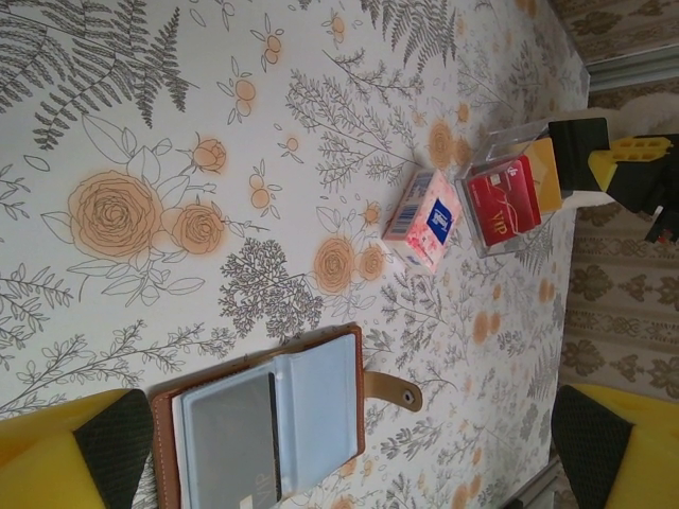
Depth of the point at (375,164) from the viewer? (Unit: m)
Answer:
0.320 m
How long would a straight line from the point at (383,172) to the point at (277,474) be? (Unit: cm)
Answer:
22.7 cm
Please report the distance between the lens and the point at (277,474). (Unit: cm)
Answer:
25.6 cm
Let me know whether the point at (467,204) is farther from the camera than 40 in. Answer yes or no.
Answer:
no
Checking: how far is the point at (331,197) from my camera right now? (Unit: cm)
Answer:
28.8 cm
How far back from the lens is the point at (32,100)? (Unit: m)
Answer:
0.163 m
